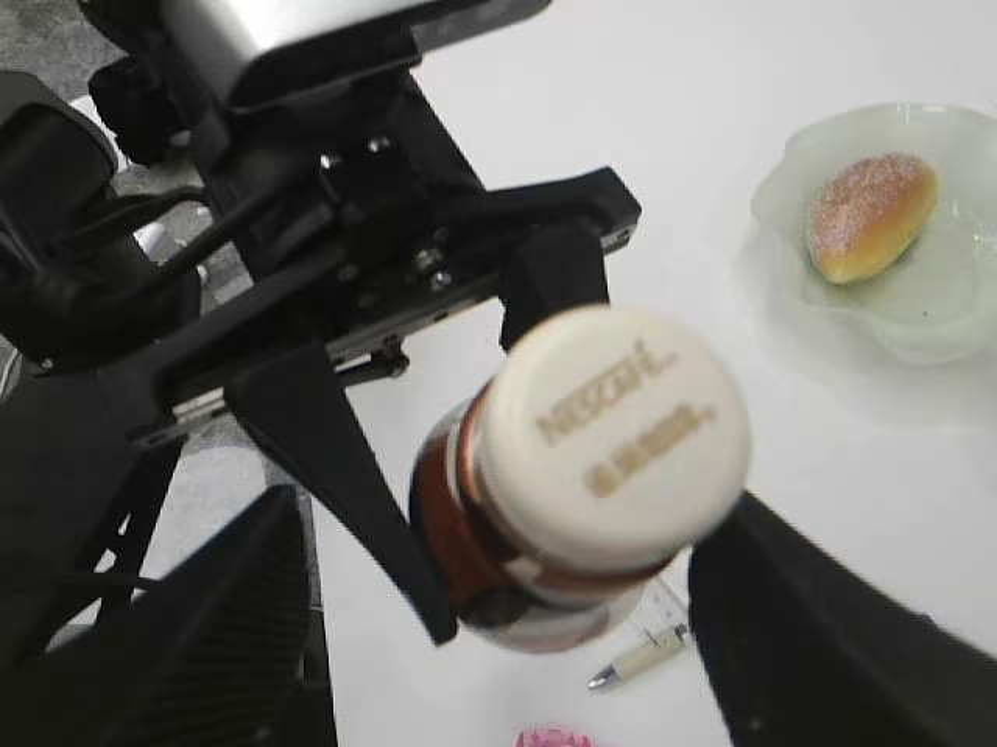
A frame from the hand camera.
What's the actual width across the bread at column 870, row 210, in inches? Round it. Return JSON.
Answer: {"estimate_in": 3}
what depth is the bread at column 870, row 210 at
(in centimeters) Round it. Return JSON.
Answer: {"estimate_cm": 53}
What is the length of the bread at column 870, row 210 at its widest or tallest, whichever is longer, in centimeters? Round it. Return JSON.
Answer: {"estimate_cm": 10}
